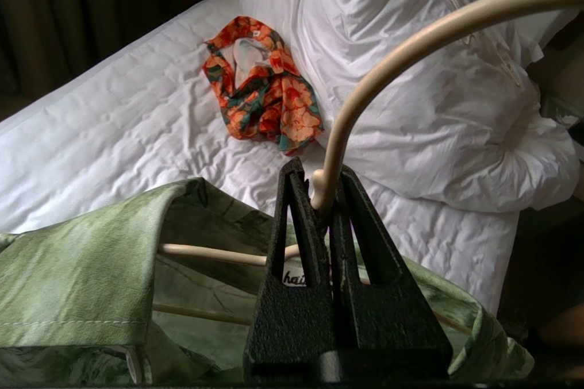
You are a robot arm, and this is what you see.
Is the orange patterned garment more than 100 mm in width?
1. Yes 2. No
1. Yes
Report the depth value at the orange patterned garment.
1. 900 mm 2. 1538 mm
1. 900 mm
